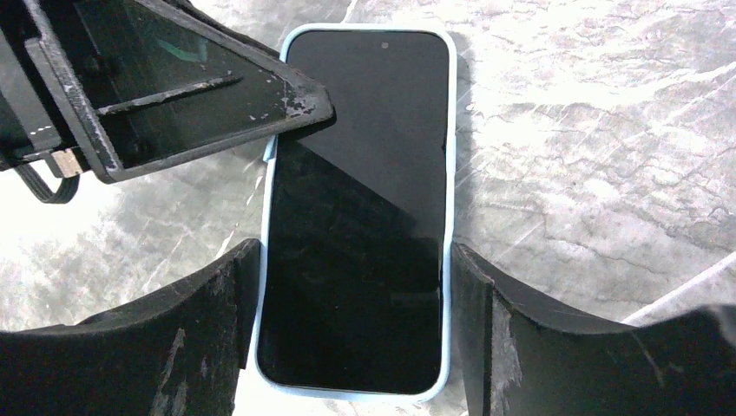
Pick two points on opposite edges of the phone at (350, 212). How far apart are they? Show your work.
Physical span: about 7.5 cm
Endpoints: (263, 210), (454, 216)
Span in the image = sqrt((454 - 263)^2 + (216 - 210)^2) = 191 px
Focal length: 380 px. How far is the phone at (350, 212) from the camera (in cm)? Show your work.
Depth = focal length * physical span / span in the image = 380 * 7.5 / 191 = 14.9 cm
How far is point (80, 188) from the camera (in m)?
0.276
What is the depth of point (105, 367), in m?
0.058
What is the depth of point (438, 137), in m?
0.148
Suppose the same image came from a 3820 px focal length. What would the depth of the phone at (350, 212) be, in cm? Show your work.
Depth = focal length * physical span / span in the image = 3820 * 7.5 / 191 = 150.0 cm
